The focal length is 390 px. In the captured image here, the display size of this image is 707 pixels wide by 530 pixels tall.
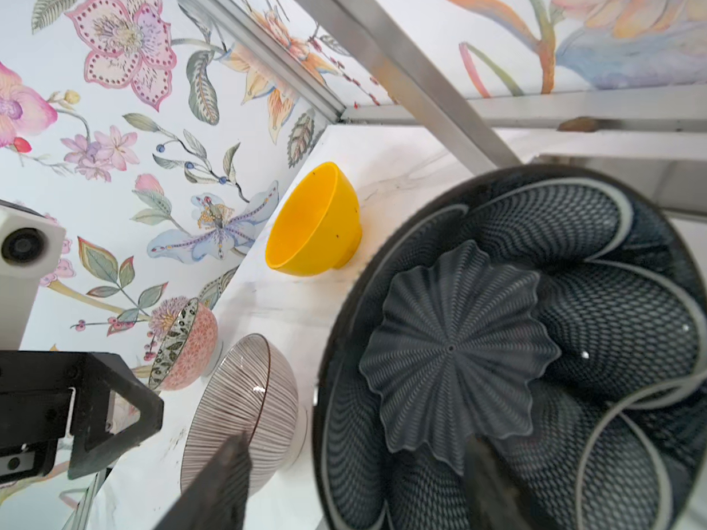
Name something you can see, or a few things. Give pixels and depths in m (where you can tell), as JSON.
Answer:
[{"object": "dark navy floral bowl", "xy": [498, 356], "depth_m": 0.143}, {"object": "orange-yellow bowl", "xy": [316, 226]}]

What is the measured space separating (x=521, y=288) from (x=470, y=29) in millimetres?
248

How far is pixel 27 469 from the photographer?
229mm

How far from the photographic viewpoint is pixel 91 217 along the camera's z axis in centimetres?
59.7

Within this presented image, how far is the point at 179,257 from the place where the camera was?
0.667 meters

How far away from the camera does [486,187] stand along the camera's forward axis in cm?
9.0

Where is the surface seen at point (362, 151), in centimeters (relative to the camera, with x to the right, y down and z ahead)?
(1.1, -13.4, 47.1)

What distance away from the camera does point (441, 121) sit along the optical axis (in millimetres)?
141

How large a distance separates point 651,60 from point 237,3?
0.539 metres

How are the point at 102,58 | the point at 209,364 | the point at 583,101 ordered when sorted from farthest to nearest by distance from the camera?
the point at 102,58
the point at 209,364
the point at 583,101

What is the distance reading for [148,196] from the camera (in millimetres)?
618

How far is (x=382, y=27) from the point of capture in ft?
0.388

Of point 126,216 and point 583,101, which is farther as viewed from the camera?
point 126,216

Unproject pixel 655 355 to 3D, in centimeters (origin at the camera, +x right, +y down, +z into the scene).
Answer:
(8.9, 2.5, 11.6)

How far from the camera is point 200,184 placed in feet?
2.104

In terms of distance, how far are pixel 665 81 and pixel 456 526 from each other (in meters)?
0.259

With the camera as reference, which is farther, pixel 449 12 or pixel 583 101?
pixel 449 12

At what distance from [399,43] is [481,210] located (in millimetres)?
61
